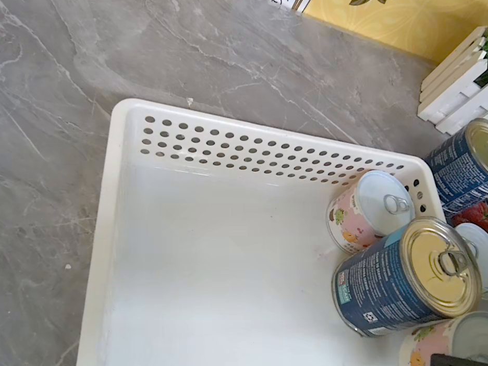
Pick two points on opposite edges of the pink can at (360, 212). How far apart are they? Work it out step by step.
Physical span ≈ 9.6 cm
Endpoints: (329, 231), (405, 187)
Span in pixels = √((405 - 329)² + (231 - 187)²) = 88 px
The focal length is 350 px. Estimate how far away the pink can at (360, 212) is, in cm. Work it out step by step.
Depth = focal length · physical span / span in pixels = 350 · 9.6 / 88 = 38.2 cm
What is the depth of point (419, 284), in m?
0.292
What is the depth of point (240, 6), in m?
0.530
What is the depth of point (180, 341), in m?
0.311
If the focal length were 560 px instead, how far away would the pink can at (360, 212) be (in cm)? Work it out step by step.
Depth = focal length · physical span / span in pixels = 560 · 9.6 / 88 = 61.1 cm
